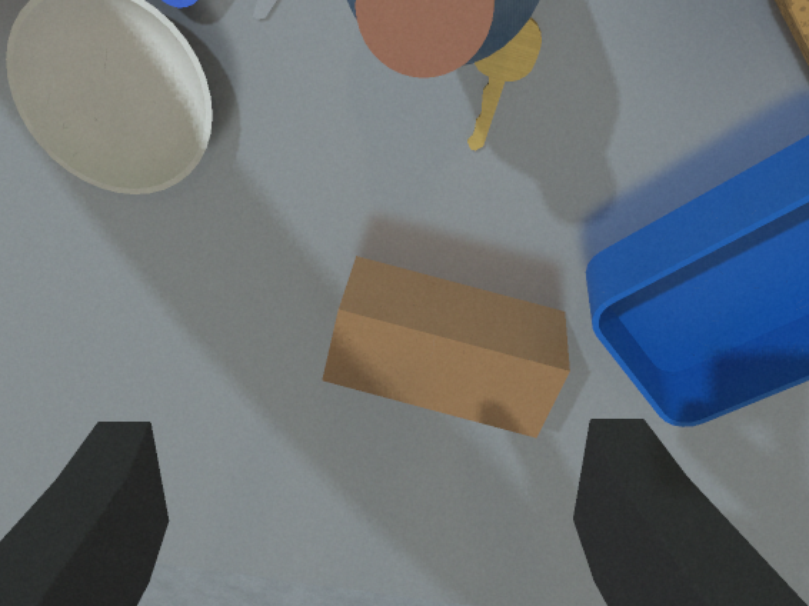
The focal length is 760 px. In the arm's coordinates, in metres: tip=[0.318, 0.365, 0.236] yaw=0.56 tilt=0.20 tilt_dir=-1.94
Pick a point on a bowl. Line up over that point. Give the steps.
Bowl: at (110, 92)
Spot straight below the gripper: (456, 68)
Gap right in the picture ≈ -0.162 m
Gap up in the picture ≈ -0.015 m
Picture right, in the arm's axes = (cos(yaw), sin(yaw)) = (cos(0.56), sin(0.56)) = (0.847, 0.531)
Picture up, in the arm's axes = (-sin(yaw), cos(yaw)) = (-0.531, 0.847)
Move = gap right * picture right + gap up * picture up = -0.162 * (0.847, 0.531) + (-0.015) * (-0.531, 0.847) = (-0.129, -0.099) m
Goal = tip + move = (0.318, 0.365) + (-0.129, -0.099) = (0.189, 0.266) m
Distance to move = sqrt((-0.129)^2 + (-0.099)^2) = 0.163 m
Lined up before moving (within 0.02 m)? 0.163 >= 0.02, so no
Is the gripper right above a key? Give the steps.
Key: at (502, 72)
Spot straight below the gripper: (456, 68)
Gap right in the picture ≈ 0.020 m
Gap up in the picture ≈ 0.000 m
Picture right, in the arm's axes = (cos(yaw), sin(yaw)) = (cos(0.56), sin(0.56)) = (0.847, 0.531)
Picture up, in the arm's axes = (-sin(yaw), cos(yaw)) = (-0.531, 0.847)
Move = gap right * picture right + gap up * picture up = 0.020 * (0.847, 0.531) + 0.000 * (-0.531, 0.847) = (0.017, 0.011) m
Goal = tip + move = (0.318, 0.365) + (0.017, 0.011) = (0.335, 0.376) m
Distance to move = sqrt(0.017^2 + 0.011^2) = 0.02025 m
Lined up (within 0.02 m)? 0.02025 >= 0.02, so no
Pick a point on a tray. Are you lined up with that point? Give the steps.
Tray: at (771, 280)
Spot straight below the gripper: (456, 68)
Gap right in the picture ≈ 0.155 m
Gap up in the picture ≈ -0.093 m
Picture right, in the arm's axes = (cos(yaw), sin(yaw)) = (cos(0.56), sin(0.56)) = (0.847, 0.531)
Picture up, in the arm's axes = (-sin(yaw), cos(yaw)) = (-0.531, 0.847)
Move = gap right * picture right + gap up * picture up = 0.155 * (0.847, 0.531) + (-0.093) * (-0.531, 0.847) = (0.181, 0.004) m
Goal = tip + move = (0.318, 0.365) + (0.181, 0.004) = (0.499, 0.369) m
Distance to move = sqrt(0.181^2 + 0.004^2) = 0.181 m
Lined up (within 0.02 m)? 0.181 >= 0.02, so no
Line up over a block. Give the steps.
Block: at (448, 348)
Spot straight below the gripper: (456, 68)
Gap right in the picture ≈ 0.006 m
Gap up in the picture ≈ -0.115 m
Picture right, in the arm's axes = (cos(yaw), sin(yaw)) = (cos(0.56), sin(0.56)) = (0.847, 0.531)
Picture up, in the arm's axes = (-sin(yaw), cos(yaw)) = (-0.531, 0.847)
Move = gap right * picture right + gap up * picture up = 0.006 * (0.847, 0.531) + (-0.115) * (-0.531, 0.847) = (0.066, -0.094) m
Goal = tip + move = (0.318, 0.365) + (0.066, -0.094) = (0.384, 0.271) m
Distance to move = sqrt(0.066^2 + (-0.094)^2) = 0.115 m
Lined up before moving (within 0.02 m)? 0.115 >= 0.02, so no
